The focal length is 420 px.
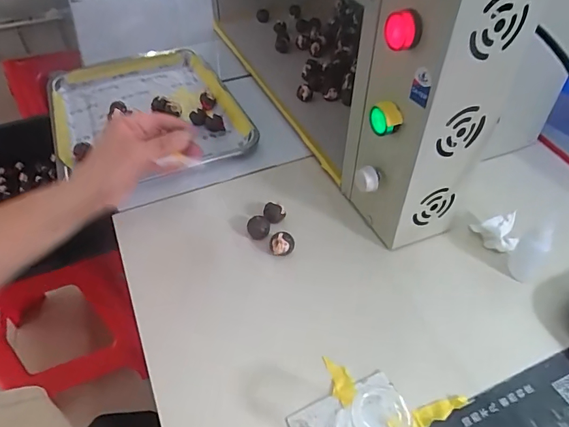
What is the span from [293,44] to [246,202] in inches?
17.07

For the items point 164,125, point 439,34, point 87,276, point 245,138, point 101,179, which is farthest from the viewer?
point 87,276

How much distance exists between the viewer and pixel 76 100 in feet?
2.23

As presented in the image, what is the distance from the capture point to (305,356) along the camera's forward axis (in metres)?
0.37

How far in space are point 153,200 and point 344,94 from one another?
33.7 cm

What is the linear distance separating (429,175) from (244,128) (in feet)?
0.96

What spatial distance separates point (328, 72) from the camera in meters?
0.71

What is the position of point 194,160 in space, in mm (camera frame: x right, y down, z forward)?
(-98, -58, 455)

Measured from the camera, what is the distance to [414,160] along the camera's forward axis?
385 mm

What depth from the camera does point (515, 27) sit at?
323 millimetres

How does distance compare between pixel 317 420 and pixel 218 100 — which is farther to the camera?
pixel 218 100

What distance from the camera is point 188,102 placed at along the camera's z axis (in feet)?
2.15

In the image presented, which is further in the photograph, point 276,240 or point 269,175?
point 269,175

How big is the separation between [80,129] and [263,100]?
286 millimetres

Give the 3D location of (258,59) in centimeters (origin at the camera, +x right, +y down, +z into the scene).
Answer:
(-5.3, -31.0, 85.1)

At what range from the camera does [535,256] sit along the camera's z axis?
410 millimetres

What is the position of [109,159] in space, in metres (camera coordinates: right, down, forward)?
(-0.164, -0.050, 0.391)

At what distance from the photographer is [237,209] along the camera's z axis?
1.663 ft

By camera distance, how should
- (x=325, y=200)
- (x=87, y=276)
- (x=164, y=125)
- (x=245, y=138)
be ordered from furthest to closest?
(x=87, y=276), (x=245, y=138), (x=325, y=200), (x=164, y=125)

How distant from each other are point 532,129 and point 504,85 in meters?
0.26

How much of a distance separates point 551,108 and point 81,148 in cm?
63.6

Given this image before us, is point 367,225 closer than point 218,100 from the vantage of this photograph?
Yes

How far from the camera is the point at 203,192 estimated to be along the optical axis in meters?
0.53
